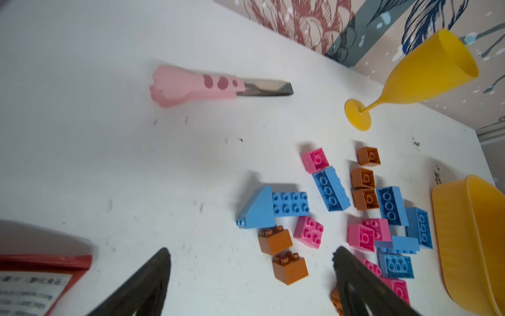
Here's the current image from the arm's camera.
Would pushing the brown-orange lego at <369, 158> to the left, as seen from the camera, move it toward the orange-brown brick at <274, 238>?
yes

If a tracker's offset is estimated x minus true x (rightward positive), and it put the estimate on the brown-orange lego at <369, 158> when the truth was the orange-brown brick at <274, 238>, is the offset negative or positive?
positive

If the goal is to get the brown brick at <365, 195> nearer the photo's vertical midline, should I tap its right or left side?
right

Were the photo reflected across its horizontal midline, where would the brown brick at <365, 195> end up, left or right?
right

